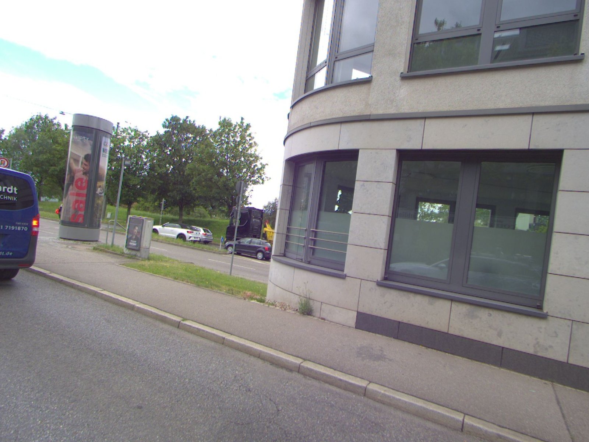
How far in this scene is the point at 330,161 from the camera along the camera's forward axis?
657 centimetres

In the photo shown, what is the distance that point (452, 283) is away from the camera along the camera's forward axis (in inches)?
206

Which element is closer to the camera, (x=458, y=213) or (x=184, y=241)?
(x=458, y=213)

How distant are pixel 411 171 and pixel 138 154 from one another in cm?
3528

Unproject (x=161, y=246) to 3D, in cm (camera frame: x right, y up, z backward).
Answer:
(-891, -165, -2440)

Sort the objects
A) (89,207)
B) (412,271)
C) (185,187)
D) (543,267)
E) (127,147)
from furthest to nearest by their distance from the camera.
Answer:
(185,187) → (127,147) → (89,207) → (412,271) → (543,267)

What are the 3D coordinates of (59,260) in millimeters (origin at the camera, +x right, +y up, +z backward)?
(-5565, -902, -8620)

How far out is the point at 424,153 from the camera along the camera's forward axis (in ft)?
18.3

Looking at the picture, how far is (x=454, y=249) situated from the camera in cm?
527

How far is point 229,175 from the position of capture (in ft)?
121

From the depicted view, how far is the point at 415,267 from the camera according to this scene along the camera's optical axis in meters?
5.53

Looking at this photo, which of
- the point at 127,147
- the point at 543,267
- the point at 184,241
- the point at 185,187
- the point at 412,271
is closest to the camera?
the point at 543,267

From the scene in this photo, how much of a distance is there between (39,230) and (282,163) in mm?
4682

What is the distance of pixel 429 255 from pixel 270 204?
36.7 meters

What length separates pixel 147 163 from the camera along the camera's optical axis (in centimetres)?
3809

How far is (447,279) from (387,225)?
1.14 metres

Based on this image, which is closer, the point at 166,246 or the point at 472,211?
the point at 472,211

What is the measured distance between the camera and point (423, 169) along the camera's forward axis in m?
7.68

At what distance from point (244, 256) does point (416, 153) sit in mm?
22751

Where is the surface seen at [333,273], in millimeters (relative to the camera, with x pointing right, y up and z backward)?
(642, -837, -5971)

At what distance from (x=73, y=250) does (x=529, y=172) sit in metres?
11.9

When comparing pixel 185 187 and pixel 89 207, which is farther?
pixel 185 187

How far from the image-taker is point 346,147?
607 cm
